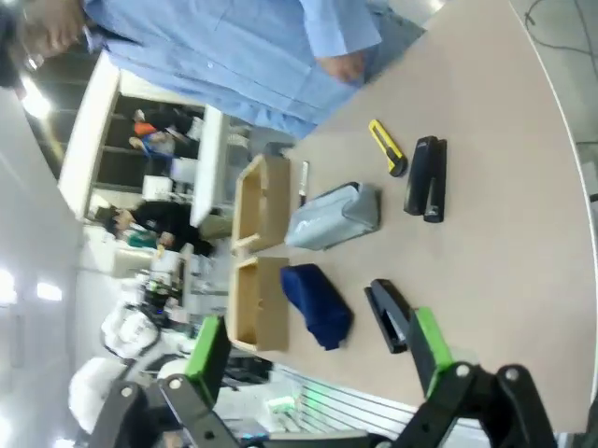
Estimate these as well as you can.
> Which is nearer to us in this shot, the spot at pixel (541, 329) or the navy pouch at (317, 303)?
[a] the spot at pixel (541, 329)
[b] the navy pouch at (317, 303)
a
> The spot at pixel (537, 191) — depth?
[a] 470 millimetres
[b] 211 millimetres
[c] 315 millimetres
c
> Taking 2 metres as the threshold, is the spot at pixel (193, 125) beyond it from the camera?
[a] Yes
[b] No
a
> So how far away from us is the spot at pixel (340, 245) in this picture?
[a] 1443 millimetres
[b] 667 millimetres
b
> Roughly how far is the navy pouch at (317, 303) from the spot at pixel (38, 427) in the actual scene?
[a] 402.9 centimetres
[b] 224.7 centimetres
a
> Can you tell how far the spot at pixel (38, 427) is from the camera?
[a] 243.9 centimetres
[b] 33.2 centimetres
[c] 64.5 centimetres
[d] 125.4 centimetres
a
